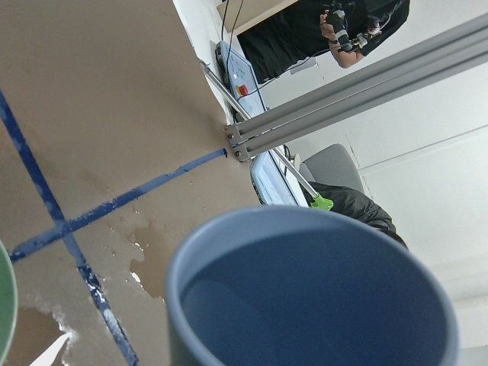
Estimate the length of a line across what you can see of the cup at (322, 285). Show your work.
Physical size ≈ 9.3 cm
Opposite edges: (167, 285), (440, 285)
Size in the image = 440 − 167 = 273 px
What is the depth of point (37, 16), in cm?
32.9
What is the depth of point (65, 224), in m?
0.28
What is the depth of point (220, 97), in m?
0.94
